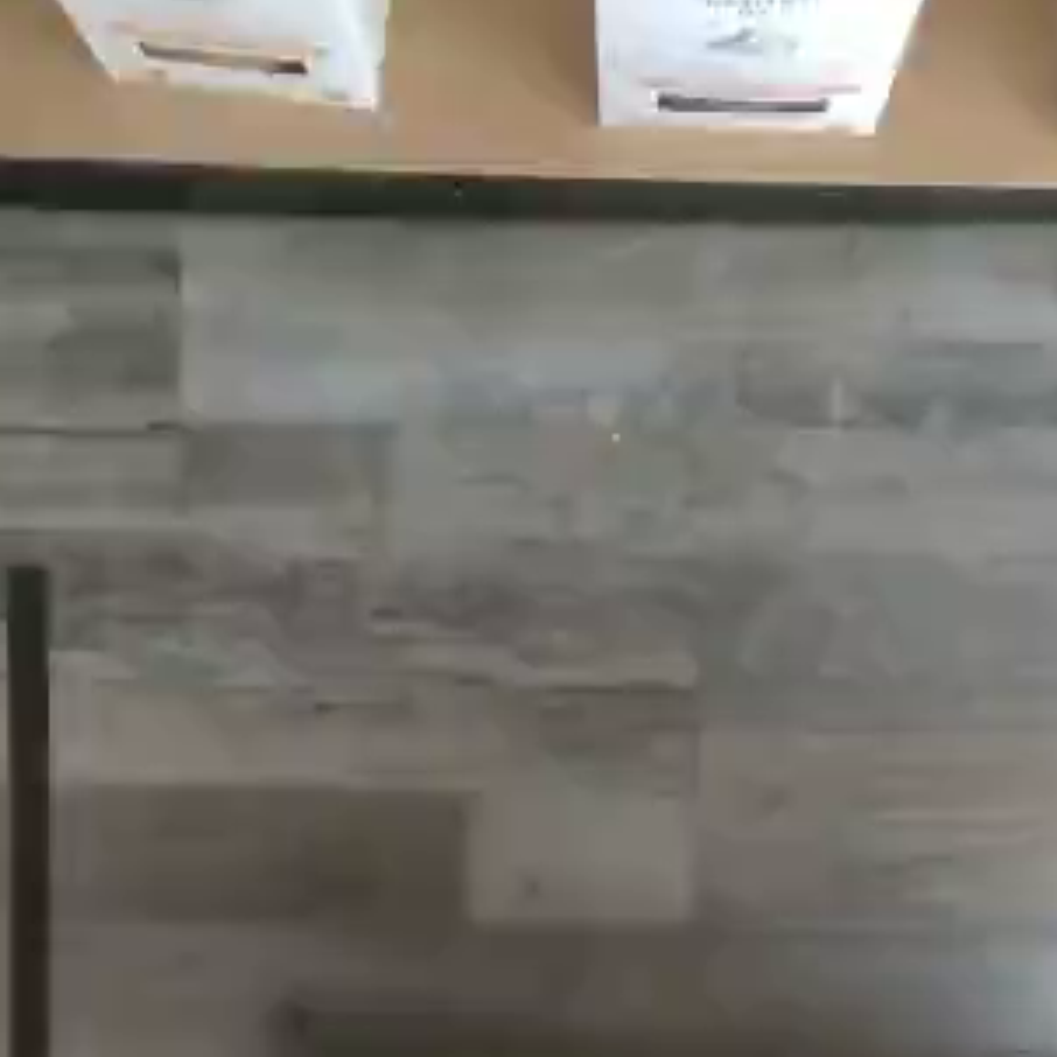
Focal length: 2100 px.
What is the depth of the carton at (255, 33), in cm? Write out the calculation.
True size ≈ 12.9 cm
Opposite edges: (82, 33), (383, 33)
Apparent size = 383 - 82 = 301 px
Distance from the camera = focal length · true size / apparent size = 2100 · 12.9 / 301 = 90.0 cm
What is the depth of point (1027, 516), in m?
1.003
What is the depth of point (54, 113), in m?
0.917
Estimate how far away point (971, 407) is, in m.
1.005
